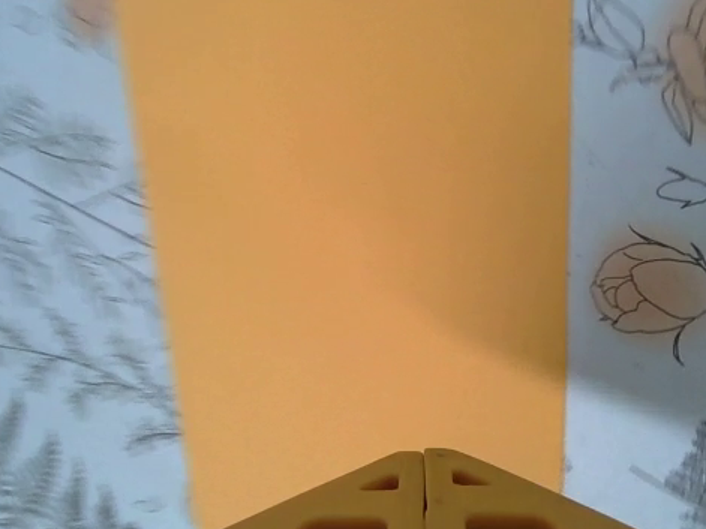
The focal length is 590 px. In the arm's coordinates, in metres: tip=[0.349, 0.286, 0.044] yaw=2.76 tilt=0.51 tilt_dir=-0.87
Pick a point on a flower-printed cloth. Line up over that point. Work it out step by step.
Flower-printed cloth: at (66, 522)
Going straight down, the gripper lands at: (486, 410)
Error right in the image ≈ -0.148 m
Error up in the image ≈ -0.074 m
Image right, in the arm's axes = (cos(yaw), sin(yaw)) = (cos(2.76), sin(2.76)) = (-0.928, 0.372)
Image up, in the arm's axes = (-sin(yaw), cos(yaw)) = (-0.372, -0.928)
Move = error right · image right + error up · image up = -0.148 · (-0.928, 0.372) + (-0.074) · (-0.372, -0.928) = (0.165, 0.014) m
Goal = tip + move = (0.349, 0.286) + (0.165, 0.014) = (0.514, 0.300) m
Distance to move = √(0.165² + 0.014²) = 0.166 m
Lined up before moving (within 0.02 m)? 0.166 ≥ 0.02, so no
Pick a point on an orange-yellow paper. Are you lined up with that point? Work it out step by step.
Orange-yellow paper: at (350, 72)
Going straight down, the gripper lands at: (486, 410)
Error right in the image ≈ -0.027 m
Error up in the image ≈ 0.066 m
Image right, in the arm's axes = (cos(yaw), sin(yaw)) = (cos(2.76), sin(2.76)) = (-0.928, 0.372)
Image up, in the arm's axes = (-sin(yaw), cos(yaw)) = (-0.372, -0.928)
Move = error right · image right + error up · image up = -0.027 · (-0.928, 0.372) + 0.066 · (-0.372, -0.928) = (0.001, -0.071) m
Goal = tip + move = (0.349, 0.286) + (0.001, -0.071) = (0.350, 0.215) m
Distance to move = √(0.001² + (-0.071)²) = 0.071 m
Lined up (within 0.02 m)? 0.071 ≥ 0.02, so no
